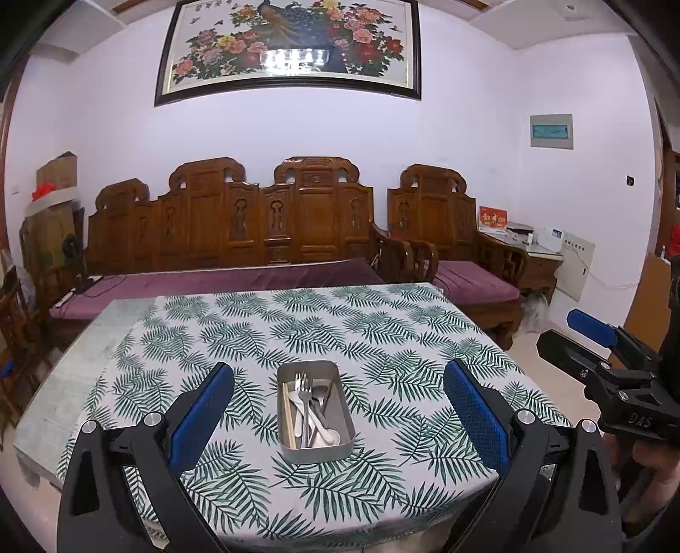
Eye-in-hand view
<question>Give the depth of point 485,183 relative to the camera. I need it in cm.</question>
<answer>168.0 centimeters</answer>
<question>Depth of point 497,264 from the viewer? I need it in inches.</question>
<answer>59.4 inches</answer>
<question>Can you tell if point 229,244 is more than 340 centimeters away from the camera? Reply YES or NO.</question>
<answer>NO</answer>
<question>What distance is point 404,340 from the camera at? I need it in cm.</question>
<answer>69.4 centimeters</answer>
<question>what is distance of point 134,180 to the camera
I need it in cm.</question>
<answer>126.2 centimeters</answer>
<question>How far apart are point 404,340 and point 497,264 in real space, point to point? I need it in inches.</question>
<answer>48.3 inches</answer>
